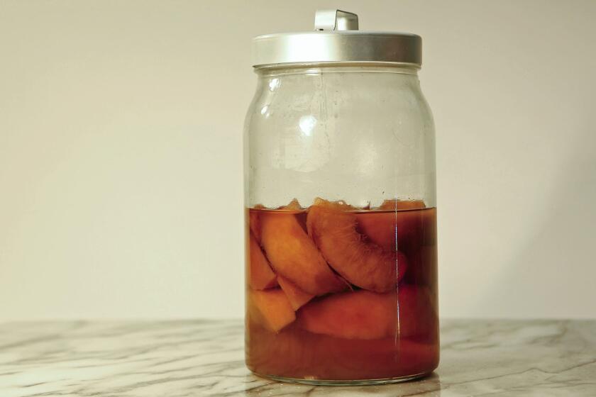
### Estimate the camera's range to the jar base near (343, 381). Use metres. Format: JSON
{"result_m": 0.849}

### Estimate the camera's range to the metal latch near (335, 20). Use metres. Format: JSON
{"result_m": 0.860}

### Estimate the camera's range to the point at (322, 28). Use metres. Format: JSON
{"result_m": 0.862}

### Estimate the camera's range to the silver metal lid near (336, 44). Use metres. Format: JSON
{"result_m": 0.841}

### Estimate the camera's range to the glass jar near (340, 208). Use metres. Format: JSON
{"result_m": 0.846}

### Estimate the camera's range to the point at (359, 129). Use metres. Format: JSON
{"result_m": 0.859}

